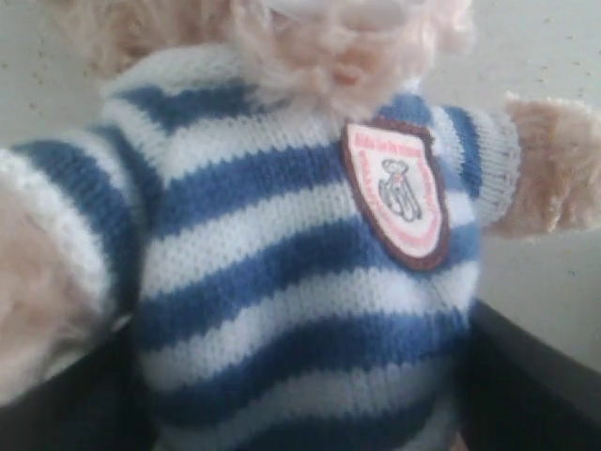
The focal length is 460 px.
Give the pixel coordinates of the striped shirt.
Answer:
[283, 283]

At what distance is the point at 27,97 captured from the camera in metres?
0.18

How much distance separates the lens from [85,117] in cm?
18.2

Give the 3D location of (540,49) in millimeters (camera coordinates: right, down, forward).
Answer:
(113, -73, 218)

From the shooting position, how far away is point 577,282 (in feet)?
0.72

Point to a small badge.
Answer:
[399,193]

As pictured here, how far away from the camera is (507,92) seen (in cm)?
21.5

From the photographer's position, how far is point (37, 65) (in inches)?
7.06

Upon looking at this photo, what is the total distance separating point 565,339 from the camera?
219mm

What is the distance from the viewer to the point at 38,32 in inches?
7.07

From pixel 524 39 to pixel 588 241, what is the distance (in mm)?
100

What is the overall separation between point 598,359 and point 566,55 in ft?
0.47

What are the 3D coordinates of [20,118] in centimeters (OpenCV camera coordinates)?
(-10.6, -3.3, 17.9)

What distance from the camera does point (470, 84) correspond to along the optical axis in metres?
0.21

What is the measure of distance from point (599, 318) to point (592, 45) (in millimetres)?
130

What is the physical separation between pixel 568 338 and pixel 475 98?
121 millimetres
